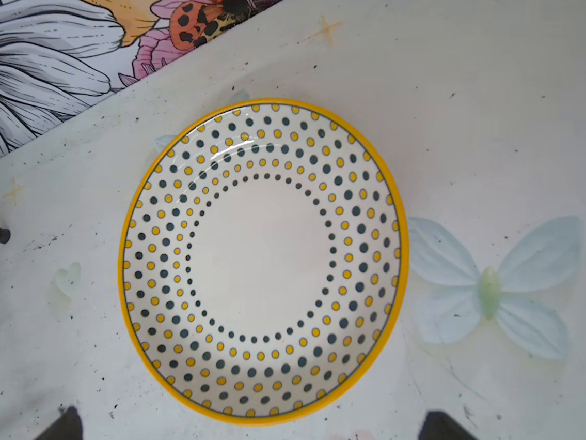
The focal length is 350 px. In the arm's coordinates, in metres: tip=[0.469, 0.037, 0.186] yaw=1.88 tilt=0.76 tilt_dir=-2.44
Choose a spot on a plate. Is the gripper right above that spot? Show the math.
Plate: at (263, 266)
Spot straight below the gripper: (321, 366)
Error right in the image: about -0.043 m
Error up in the image: about 0.063 m
Image right, in the arm's axes = (cos(yaw), sin(yaw)) = (cos(1.88), sin(1.88)) = (-0.304, 0.953)
Image up, in the arm's axes = (-sin(yaw), cos(yaw)) = (-0.953, -0.304)
Move = error right * image right + error up * image up = -0.043 * (-0.304, 0.953) + 0.063 * (-0.953, -0.304) = (-0.047, -0.060) m
New position = tip + move = (0.469, 0.037) + (-0.047, -0.060) = (0.422, -0.023) m
Distance to move = sqrt((-0.047)^2 + (-0.060)^2) = 0.076 m
Lined up (within 0.02 m)? 0.076 >= 0.02, so no
